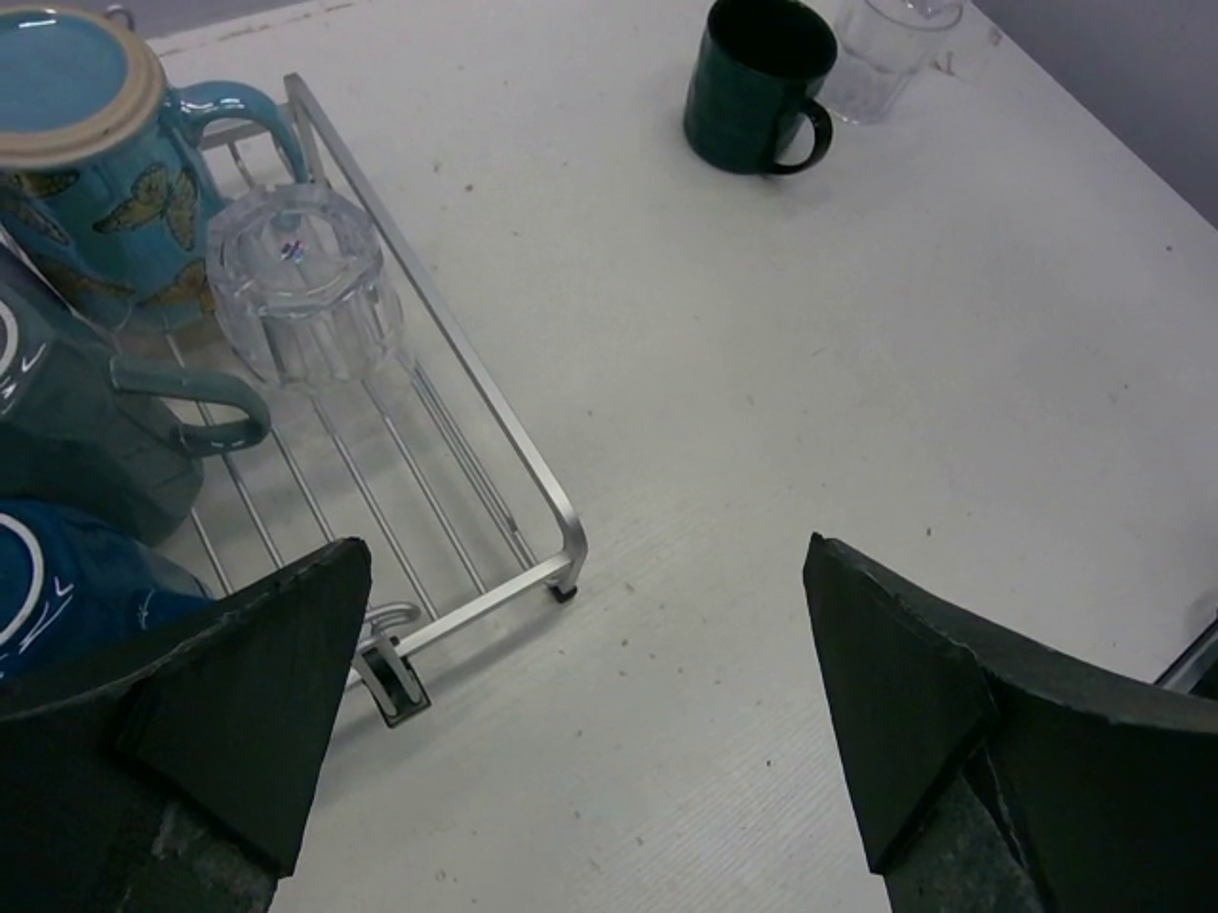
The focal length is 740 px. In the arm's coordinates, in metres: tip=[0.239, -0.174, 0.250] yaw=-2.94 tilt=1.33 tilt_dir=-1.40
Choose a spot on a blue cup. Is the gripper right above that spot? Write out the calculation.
Blue cup: pixel (82, 588)
Going straight down, the gripper lands at: (522, 739)
Error right in the picture ≈ -0.136 m
Error up in the picture ≈ 0.020 m
Picture right, in the arm's axes = (cos(yaw), sin(yaw)) = (cos(-2.94), sin(-2.94)) = (-0.980, -0.200)
Picture up, in the arm's axes = (-sin(yaw), cos(yaw)) = (0.200, -0.980)
Move = error right × picture right + error up × picture up = -0.136 × (-0.980, -0.200) + 0.020 × (0.200, -0.980) = (0.137, 0.008) m
New position = tip + move = (0.239, -0.174) + (0.137, 0.008) = (0.376, -0.166) m
Distance to move = √(0.137² + 0.008²) = 0.137 m
Lined up (within 0.02 m)? 0.137 ≥ 0.02, so no
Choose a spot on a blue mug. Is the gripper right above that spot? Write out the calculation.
Blue mug: pixel (111, 198)
Going straight down, the gripper lands at: (522, 739)
Error right in the picture ≈ -0.177 m
Error up in the picture ≈ 0.176 m
Picture right, in the arm's axes = (cos(yaw), sin(yaw)) = (cos(-2.94), sin(-2.94)) = (-0.980, -0.200)
Picture up, in the arm's axes = (-sin(yaw), cos(yaw)) = (0.200, -0.980)
Move = error right × picture right + error up × picture up = -0.177 × (-0.980, -0.200) + 0.176 × (0.200, -0.980) = (0.209, -0.137) m
New position = tip + move = (0.239, -0.174) + (0.209, -0.137) = (0.448, -0.311) m
Distance to move = √(0.209² + (-0.137)²) = 0.250 m
Lined up (within 0.02 m)? 0.250 ≥ 0.02, so no
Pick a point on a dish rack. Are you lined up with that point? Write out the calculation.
Dish rack: pixel (408, 451)
Going straight down, the gripper lands at: (522, 739)
Error right in the picture ≈ -0.071 m
Error up in the picture ≈ 0.146 m
Picture right, in the arm's axes = (cos(yaw), sin(yaw)) = (cos(-2.94), sin(-2.94)) = (-0.980, -0.200)
Picture up, in the arm's axes = (-sin(yaw), cos(yaw)) = (0.200, -0.980)
Move = error right × picture right + error up × picture up = -0.071 × (-0.980, -0.200) + 0.146 × (0.200, -0.980) = (0.099, -0.129) m
New position = tip + move = (0.239, -0.174) + (0.099, -0.129) = (0.338, -0.303) m
Distance to move = √(0.099² + (-0.129)²) = 0.163 m
Lined up (within 0.02 m)? 0.163 ≥ 0.02, so no
